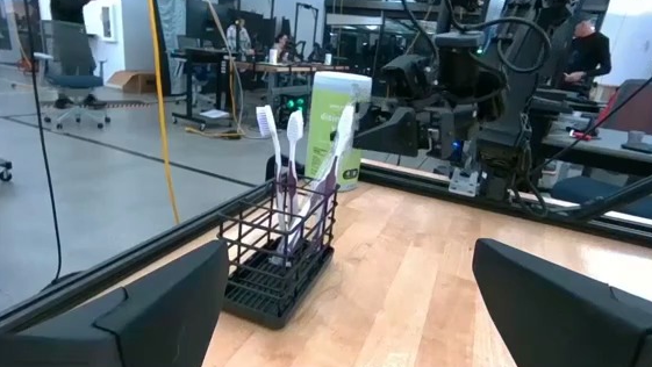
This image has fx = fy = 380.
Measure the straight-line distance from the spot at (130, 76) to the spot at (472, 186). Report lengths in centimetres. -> ~590.2 cm
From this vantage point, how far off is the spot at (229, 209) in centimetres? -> I'd say 54.8 cm.
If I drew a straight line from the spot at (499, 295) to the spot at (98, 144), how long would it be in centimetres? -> Roughly 400.3 cm.
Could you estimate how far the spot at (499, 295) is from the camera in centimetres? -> Its depth is about 9.5 cm.
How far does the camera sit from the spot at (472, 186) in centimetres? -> Roughly 75.3 cm.
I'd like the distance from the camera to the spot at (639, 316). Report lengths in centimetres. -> It's 6.4 cm away.
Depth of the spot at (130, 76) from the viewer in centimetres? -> Estimated at 546.1 cm.
